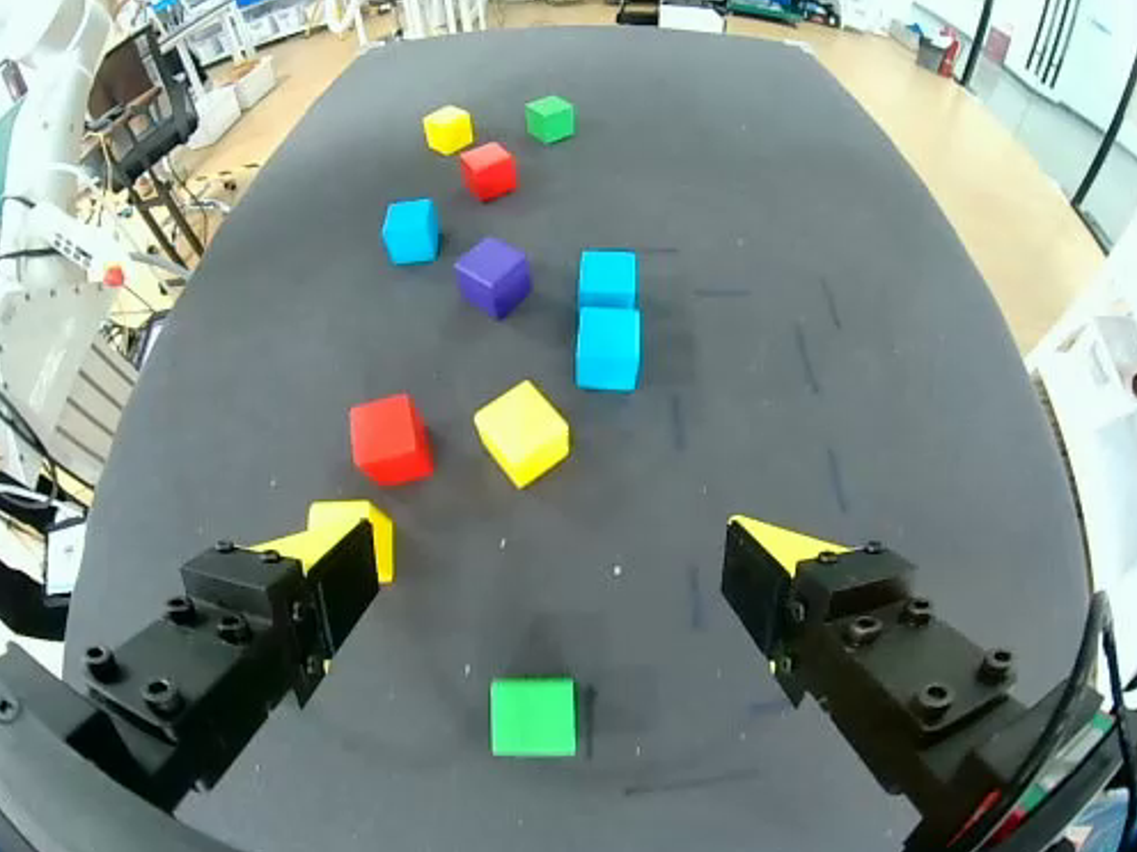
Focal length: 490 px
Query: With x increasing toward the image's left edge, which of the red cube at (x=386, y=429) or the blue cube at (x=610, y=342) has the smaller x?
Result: the blue cube
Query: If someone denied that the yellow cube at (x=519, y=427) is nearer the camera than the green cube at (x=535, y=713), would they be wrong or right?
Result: right
